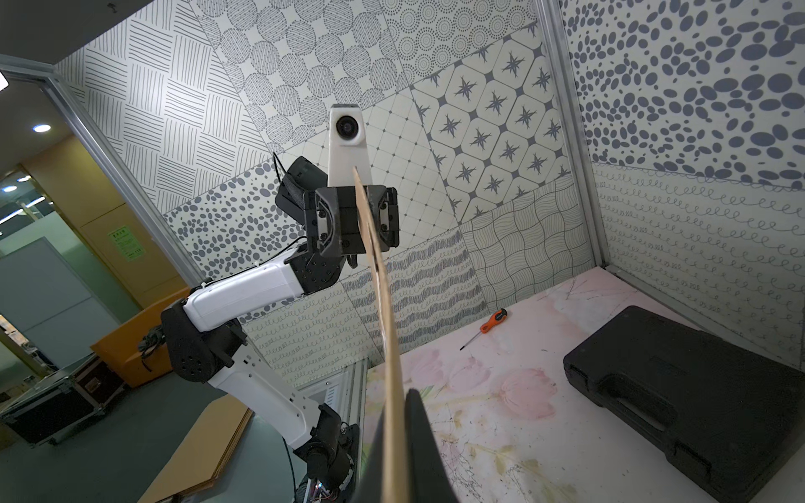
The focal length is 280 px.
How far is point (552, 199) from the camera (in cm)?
74.5
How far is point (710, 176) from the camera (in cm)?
43.8
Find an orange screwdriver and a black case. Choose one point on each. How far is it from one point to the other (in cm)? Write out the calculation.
Orange screwdriver: at (487, 326), depth ~ 74.5 cm
Black case: at (680, 392), depth ~ 39.6 cm
Offset across the image ~ 16.2 cm
Depth offset = 74.5 - 39.6 = 34.9 cm
Distance = sqrt(offset across the image**2 + depth offset**2) = sqrt(16.2**2 + 34.9**2) = 38.5 cm
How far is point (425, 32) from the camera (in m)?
0.606
